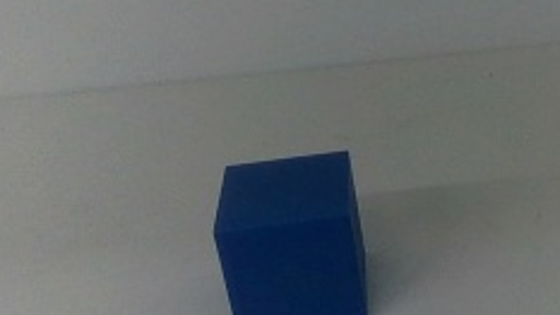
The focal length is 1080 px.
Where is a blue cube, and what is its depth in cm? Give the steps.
Location: (292, 246)
Edges: (219, 255), (362, 235)
Apparent span = √((362 - 219)² + (255 - 235)²) = 144 px
True span ≈ 5.2 cm
Distance = focal length × true span / apparent span = 1080 × 5.2 / 144 = 39.0 cm
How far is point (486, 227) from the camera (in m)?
0.47
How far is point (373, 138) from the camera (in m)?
0.56
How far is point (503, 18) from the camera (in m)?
0.63
